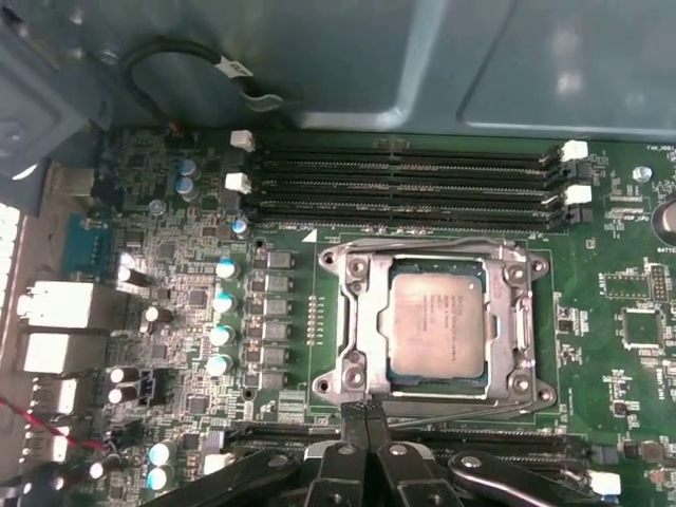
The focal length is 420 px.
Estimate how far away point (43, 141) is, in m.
0.14
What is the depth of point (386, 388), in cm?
17.2
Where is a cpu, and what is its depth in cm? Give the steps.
Position in the image: (437, 318)
Edge pixels: (379, 325), (484, 325)
Span in the image = 484 - 379 = 105 px
True span ≈ 4.4 cm
Depth = focal length * true span / span in the image = 420 * 4.4 / 105 = 17.6 cm
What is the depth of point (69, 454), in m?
0.16
